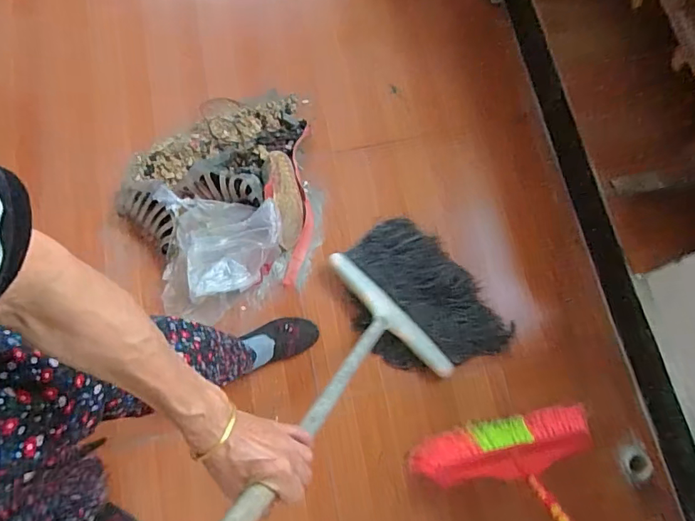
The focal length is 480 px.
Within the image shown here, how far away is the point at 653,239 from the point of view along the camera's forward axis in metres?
1.03

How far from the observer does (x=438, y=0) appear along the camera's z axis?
144.5 cm

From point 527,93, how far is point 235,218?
0.91m

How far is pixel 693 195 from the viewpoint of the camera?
0.99m

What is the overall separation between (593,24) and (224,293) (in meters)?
1.13

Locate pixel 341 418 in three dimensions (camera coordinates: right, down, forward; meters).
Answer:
(-0.014, 0.343, 1.045)

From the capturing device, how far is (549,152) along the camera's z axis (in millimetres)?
1379

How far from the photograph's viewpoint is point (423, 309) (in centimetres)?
109.9

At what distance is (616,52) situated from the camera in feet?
3.92

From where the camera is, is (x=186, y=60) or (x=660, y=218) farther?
(x=186, y=60)

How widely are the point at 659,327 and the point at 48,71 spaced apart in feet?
5.68

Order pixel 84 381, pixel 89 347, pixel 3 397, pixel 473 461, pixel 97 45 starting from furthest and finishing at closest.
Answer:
pixel 97 45, pixel 473 461, pixel 84 381, pixel 3 397, pixel 89 347

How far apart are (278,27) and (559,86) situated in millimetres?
864

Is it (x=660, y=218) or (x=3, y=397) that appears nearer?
(x=3, y=397)

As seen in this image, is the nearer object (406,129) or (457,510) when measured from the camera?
(457,510)

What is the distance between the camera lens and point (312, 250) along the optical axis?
1172 mm

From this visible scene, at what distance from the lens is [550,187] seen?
1.38 m

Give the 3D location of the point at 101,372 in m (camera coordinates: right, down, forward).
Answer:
(-0.189, 0.087, 0.373)

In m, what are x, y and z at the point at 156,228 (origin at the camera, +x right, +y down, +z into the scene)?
(-0.453, -0.075, 1.146)

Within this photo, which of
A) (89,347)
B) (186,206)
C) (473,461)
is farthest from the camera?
(186,206)

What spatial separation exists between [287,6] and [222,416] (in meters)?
1.40

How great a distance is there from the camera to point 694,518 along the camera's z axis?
95.4 cm

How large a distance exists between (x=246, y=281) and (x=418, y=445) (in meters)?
0.52
